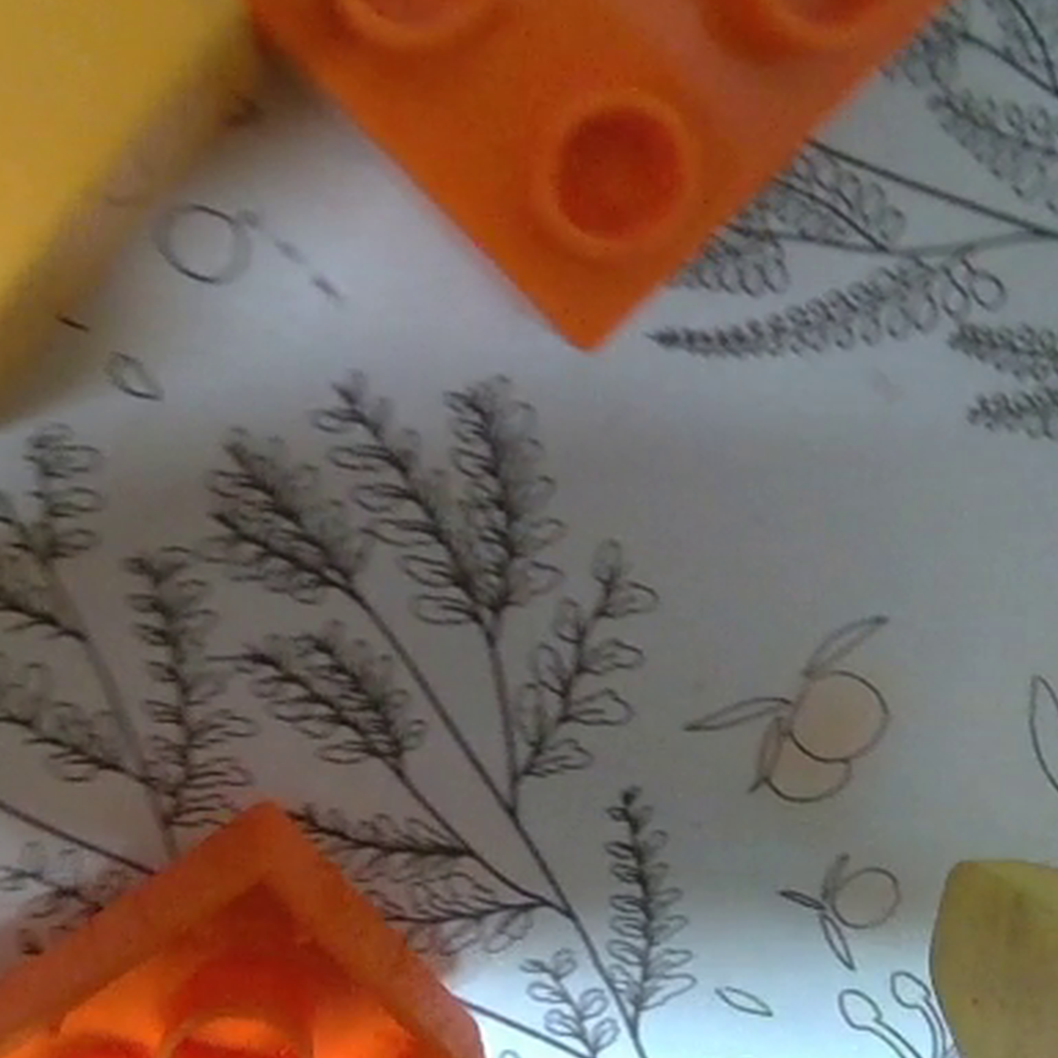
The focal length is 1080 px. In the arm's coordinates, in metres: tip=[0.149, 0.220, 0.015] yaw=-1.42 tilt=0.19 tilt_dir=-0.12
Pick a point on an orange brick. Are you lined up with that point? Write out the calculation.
Orange brick: at (193, 1048)
Spot straight below the gripper: (402, 882)
Error right in the picture ≈ -0.019 m
Error up in the picture ≈ -0.011 m
Picture right, in the arm's axes = (cos(yaw), sin(yaw)) = (cos(-1.42), sin(-1.42)) = (0.150, -0.989)
Picture up, in the arm's axes = (-sin(yaw), cos(yaw)) = (0.989, 0.150)
Move = error right × picture right + error up × picture up = -0.019 × (0.150, -0.989) + (-0.011) × (0.989, 0.150) = (-0.014, 0.017) m
Target = tip + move = (0.149, 0.220) + (-0.014, 0.017) = (0.135, 0.237) m
Distance to move = √((-0.014)² + 0.017²) = 0.022 m
Lined up (within 0.02 m)? 0.022 ≥ 0.02, so no
